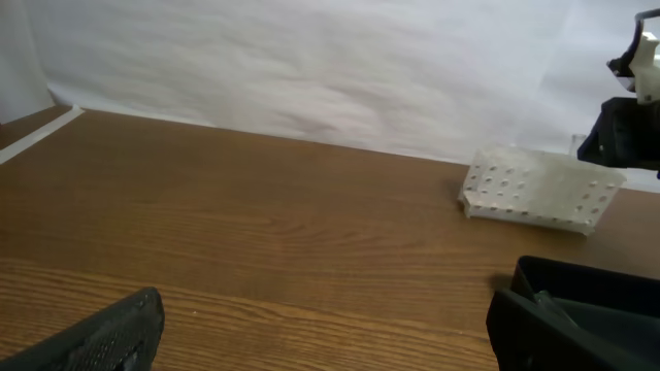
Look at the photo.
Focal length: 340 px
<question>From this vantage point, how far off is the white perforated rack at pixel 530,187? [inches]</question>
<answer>Around 17.7 inches.</answer>
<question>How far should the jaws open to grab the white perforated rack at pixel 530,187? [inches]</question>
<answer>Around 4.0 inches.</answer>
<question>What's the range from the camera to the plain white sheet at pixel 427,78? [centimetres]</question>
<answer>Around 56.6 centimetres.</answer>
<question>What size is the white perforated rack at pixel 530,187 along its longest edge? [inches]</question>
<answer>Around 7.4 inches.</answer>
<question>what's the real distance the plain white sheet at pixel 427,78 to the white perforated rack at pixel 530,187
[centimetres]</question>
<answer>Around 24.1 centimetres.</answer>
